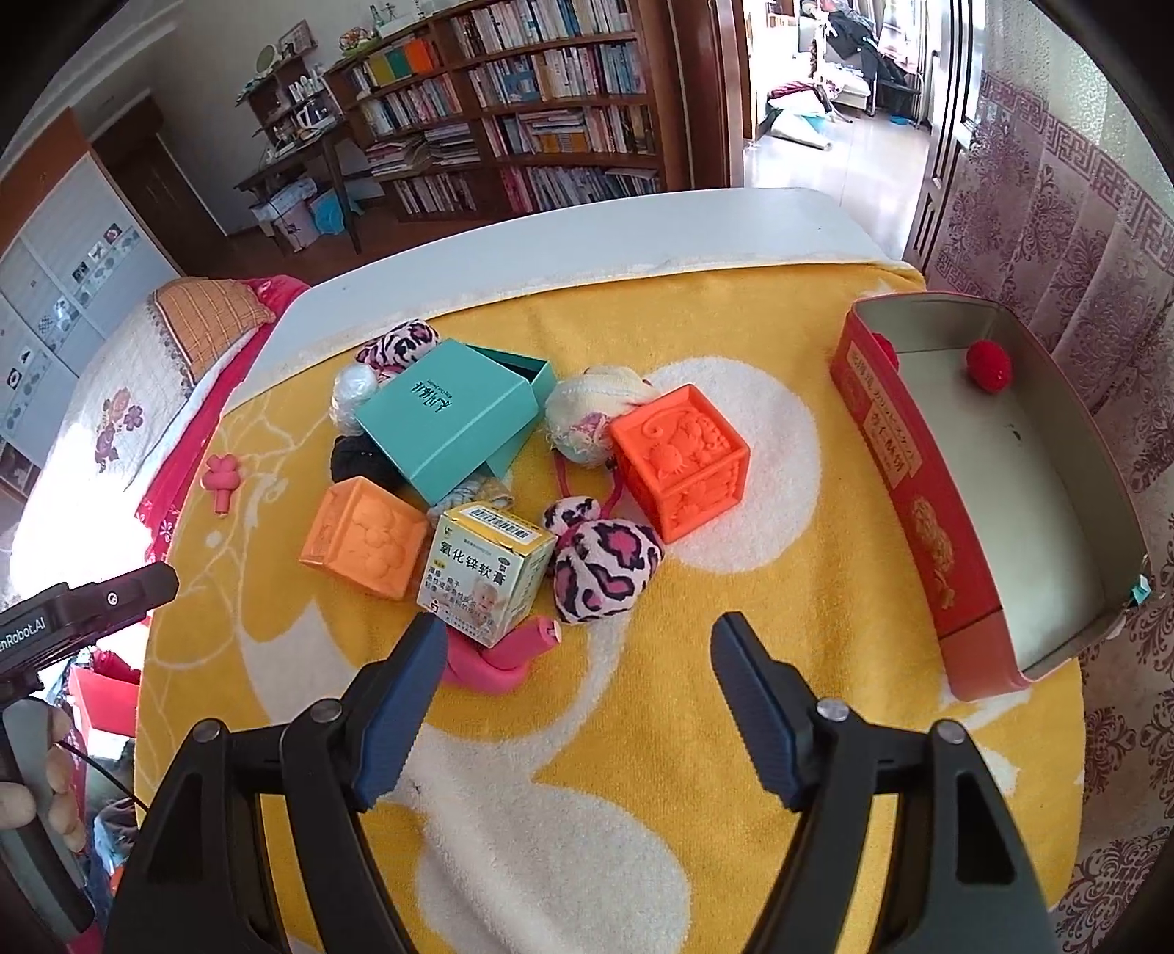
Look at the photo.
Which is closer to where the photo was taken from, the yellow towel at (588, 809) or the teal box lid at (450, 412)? The yellow towel.
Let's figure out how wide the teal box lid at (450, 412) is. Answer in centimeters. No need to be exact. 8 cm.
